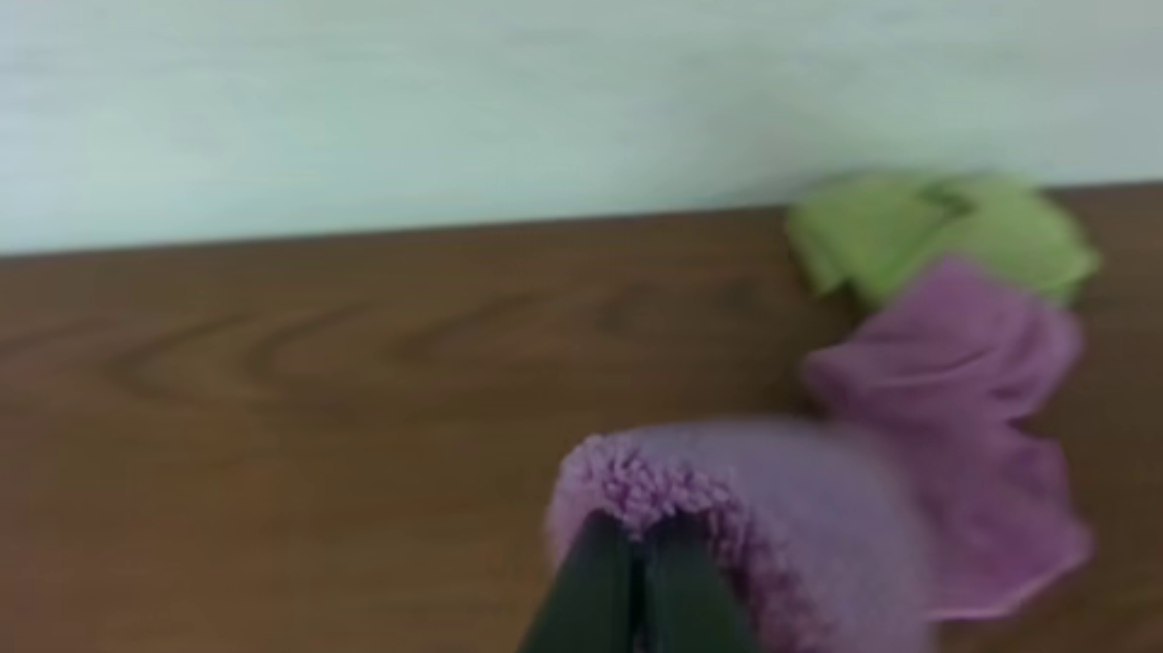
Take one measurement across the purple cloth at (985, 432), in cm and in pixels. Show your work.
Real size ≈ 17.9 cm
Opposite edges: (906, 291), (1063, 572)
Size in the image = sqrt((1063 - 906)^2 + (572 - 291)^2) = 322 px
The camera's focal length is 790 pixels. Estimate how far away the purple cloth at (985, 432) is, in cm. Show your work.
Distance from the camera = focal length * real size / size in the image = 790 * 17.9 / 322 = 43.9 cm
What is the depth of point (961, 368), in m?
0.471
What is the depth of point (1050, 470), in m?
0.473
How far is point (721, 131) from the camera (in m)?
0.551
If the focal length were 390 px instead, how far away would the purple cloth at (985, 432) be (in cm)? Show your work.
Distance from the camera = focal length * real size / size in the image = 390 * 17.9 / 322 = 21.7 cm
